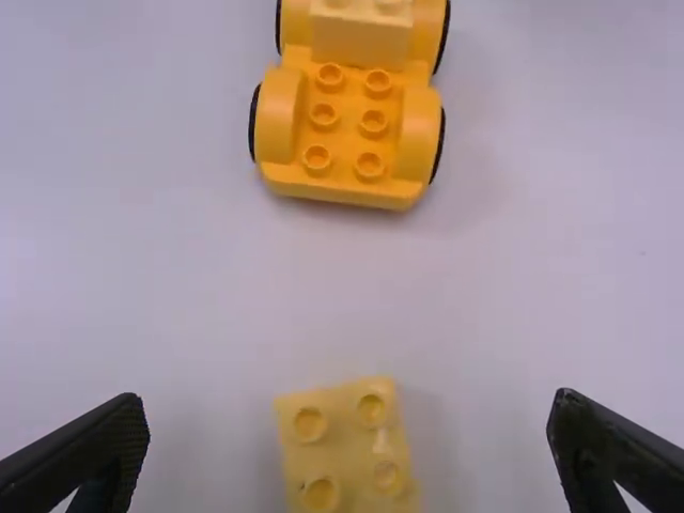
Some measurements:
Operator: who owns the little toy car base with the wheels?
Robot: i can't tell who owns it from the photo.
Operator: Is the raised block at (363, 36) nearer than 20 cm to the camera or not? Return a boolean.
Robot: true
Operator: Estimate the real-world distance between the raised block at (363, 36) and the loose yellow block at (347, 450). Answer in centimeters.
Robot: 12.2 cm
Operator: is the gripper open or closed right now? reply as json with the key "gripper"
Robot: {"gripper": "open"}
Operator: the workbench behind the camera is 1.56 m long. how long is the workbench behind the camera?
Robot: 1.56 m long
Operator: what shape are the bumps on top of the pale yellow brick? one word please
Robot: round
